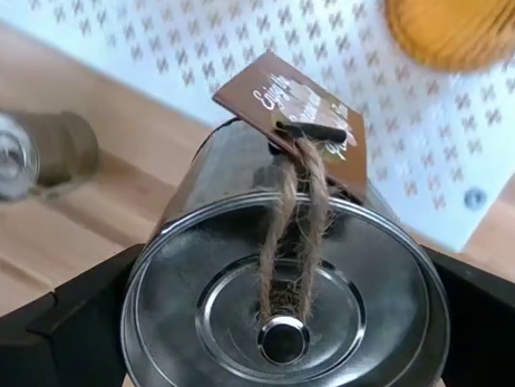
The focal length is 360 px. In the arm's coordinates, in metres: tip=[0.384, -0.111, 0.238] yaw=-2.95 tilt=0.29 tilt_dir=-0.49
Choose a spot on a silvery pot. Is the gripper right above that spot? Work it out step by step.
Silvery pot: pixel (284, 301)
Going straight down, the gripper lands at: (282, 259)
Gap right in the image ≈ 0.004 m
Gap up in the image ≈ -0.001 m
Image right, in the arm's axes = (cos(yaw), sin(yaw)) = (cos(-2.95), sin(-2.95)) = (-0.982, -0.190)
Image up, in the arm's axes = (-sin(yaw), cos(yaw)) = (0.190, -0.982)
Move = gap right * image right + gap up * image up = 0.004 * (-0.982, -0.190) + (-0.001) * (0.190, -0.982) = (-0.004, 0.000) m
Target = tip + move = (0.384, -0.111) + (-0.004, 0.000) = (0.380, -0.111) m
Distance to move = sqrt((-0.004)^2 + 0.000^2) = 0.004 m
Lined up (within 0.02 m)? 0.004 < 0.02, so yes
